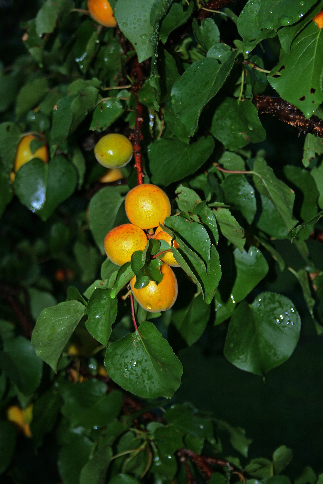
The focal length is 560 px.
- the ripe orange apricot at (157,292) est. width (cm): 3.9
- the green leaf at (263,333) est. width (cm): 7.1
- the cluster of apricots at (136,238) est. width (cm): 5.8
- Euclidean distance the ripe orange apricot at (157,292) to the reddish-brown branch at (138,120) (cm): 18.3
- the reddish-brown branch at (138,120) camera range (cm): 54.5
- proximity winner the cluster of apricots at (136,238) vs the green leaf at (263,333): cluster of apricots
